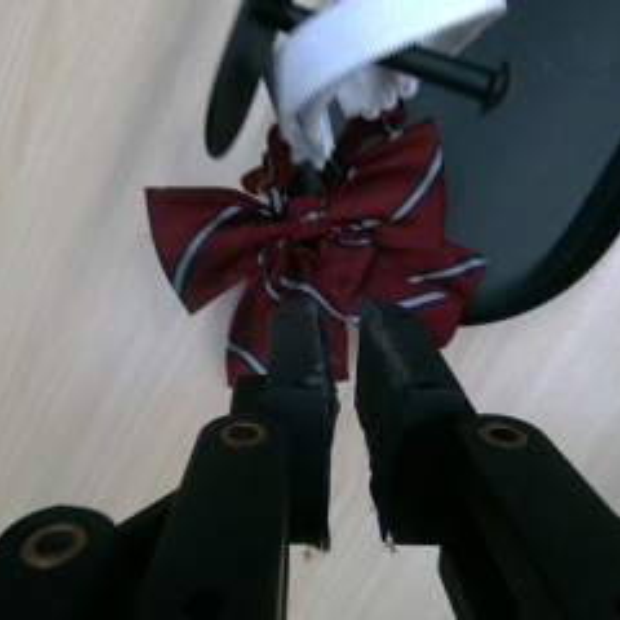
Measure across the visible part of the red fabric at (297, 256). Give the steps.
Real span: about 12.0 cm
Edges: (181, 297), (443, 207)
Span in pixels = sqrt((443 - 181)^2 + (297 - 207)^2) = 277 px
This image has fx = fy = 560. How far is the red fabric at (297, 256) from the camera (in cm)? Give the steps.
Depth = focal length * real span / span in pixels = 560 * 12.0 / 277 = 24.3 cm
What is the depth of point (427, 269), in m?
0.261
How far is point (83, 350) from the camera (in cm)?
31.3
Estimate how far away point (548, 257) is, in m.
0.264
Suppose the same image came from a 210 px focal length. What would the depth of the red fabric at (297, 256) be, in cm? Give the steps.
Depth = focal length * real span / span in pixels = 210 * 12.0 / 277 = 9.1 cm
